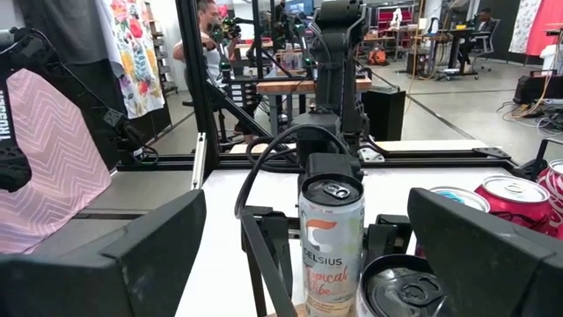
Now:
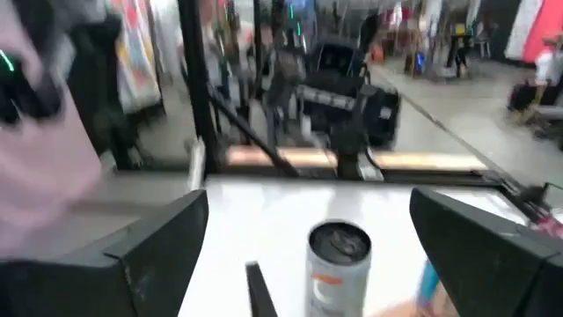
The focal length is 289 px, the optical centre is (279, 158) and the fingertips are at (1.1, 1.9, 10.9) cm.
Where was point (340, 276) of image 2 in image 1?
[334, 219]
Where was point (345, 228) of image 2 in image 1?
[338, 178]
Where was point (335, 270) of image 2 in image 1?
[329, 213]
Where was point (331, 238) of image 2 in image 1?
[323, 186]
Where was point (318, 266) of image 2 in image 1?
[311, 211]
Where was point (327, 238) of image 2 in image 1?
[320, 187]
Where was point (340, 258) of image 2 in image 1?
[334, 201]
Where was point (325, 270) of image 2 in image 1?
[319, 214]
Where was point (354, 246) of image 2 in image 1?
[347, 191]
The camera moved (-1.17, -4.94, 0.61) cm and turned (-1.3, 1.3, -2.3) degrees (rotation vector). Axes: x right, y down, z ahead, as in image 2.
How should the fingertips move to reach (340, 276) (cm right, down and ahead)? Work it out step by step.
In image 1: (334, 219)
Lens distortion: small
Without the rotation = (334, 219) rotated by (1.3, -1.3, 2.3) degrees = (325, 214)
Shift in y = 214 - 276 = -62 px
Pixels from centre = 214 - 158 = 56 px
Depth = (focal length * move down - pixels from centre * move ahead) / shift = (289 * (-4.94) - 56 * 0.61) / (-62) = (-1427.66 - 34.16) / (-62) = -1461.82 / (-62) = 23.6 cm
Right of the camera = (x - centre x) * depth / focal length = (340 - 279) * 23.6 / 289 = 5.0 cm
Down from the camera = (y - centre y) * depth / focal length = (276 - 158) * 23.6 / 289 = 9.6 cm
From the fingertips = (right, down, depth) - fingertips = (5.0, 9.6, 23.6) - (1.1, 1.9, 10.9) = (3.9, 7.7, 12.7) cm
If I closed now, would that point be between the fingertips? no
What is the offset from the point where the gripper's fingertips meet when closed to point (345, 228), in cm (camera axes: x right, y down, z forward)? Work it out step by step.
In image 1: (338, 178)
Lens distortion: small
Without the rotation = (338, 178) rotated by (1.3, -1.3, 2.3) degrees = (330, 174)
Shift in y = 174 - 228 = -54 px
Pixels from centre = 174 - 158 = 16 px
Depth = (focal length * move down - pixels from centre * move ahead) / shift = (289 * (-4.94) - 16 * 0.61) / (-54) = (-1427.66 - 9.76) / (-54) = -1437.42 / (-54) = 26.6 cm
Right of the camera = (x - centre x) * depth / focal length = (345 - 279) * 26.6 / 289 = 6.1 cm
Down from the camera = (y - centre y) * depth / focal length = (228 - 158) * 26.6 / 289 = 6.4 cm
From the fingertips = (right, down, depth) - fingertips = (6.1, 6.4, 26.6) - (1.1, 1.9, 10.9) = (5.0, 4.5, 15.7) cm
If I closed now, would that point be between the fingertips? no
